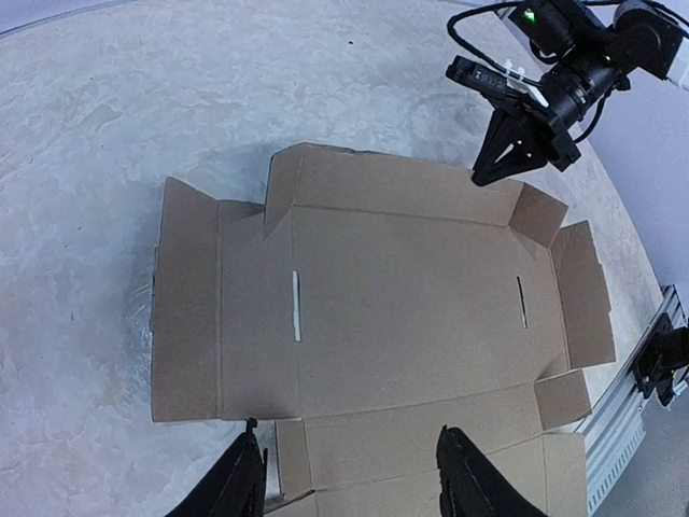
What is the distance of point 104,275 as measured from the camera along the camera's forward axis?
0.256m

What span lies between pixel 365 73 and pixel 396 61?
0.066 metres

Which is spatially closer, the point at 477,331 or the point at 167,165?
the point at 167,165

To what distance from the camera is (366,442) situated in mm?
278

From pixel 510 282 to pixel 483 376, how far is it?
113 millimetres

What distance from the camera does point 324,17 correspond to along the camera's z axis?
44.9 cm

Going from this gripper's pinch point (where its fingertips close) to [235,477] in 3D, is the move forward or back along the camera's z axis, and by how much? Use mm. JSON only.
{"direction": "back", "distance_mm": 24}

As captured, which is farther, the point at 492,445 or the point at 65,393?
the point at 492,445

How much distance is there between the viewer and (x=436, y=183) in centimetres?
35.6

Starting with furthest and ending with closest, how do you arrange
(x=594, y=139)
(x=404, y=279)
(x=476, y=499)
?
(x=594, y=139) > (x=404, y=279) > (x=476, y=499)

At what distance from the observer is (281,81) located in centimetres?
38.2

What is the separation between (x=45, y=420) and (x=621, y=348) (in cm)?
68.0

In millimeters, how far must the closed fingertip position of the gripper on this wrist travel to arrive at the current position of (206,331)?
192

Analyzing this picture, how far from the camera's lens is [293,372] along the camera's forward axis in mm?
279

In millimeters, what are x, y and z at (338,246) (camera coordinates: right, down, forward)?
(-6, -11, 333)

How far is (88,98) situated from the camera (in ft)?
0.965

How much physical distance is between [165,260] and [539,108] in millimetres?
338

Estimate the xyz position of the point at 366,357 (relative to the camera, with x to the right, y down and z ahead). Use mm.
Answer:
(17, 80, 305)

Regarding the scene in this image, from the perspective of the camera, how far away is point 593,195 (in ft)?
1.800

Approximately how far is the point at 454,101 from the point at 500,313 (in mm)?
295

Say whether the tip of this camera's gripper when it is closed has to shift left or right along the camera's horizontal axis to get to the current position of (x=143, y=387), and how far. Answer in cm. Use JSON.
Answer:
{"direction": "left", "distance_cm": 14.9}

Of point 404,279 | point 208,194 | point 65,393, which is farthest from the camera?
point 404,279

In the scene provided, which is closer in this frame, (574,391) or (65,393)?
(65,393)

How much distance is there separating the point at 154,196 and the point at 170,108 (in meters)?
0.099

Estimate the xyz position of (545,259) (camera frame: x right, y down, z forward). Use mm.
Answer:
(246, 0, 427)

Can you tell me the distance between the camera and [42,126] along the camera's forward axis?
0.267 m

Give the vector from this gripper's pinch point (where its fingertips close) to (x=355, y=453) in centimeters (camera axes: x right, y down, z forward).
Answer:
(0.6, 10.2, 17.7)
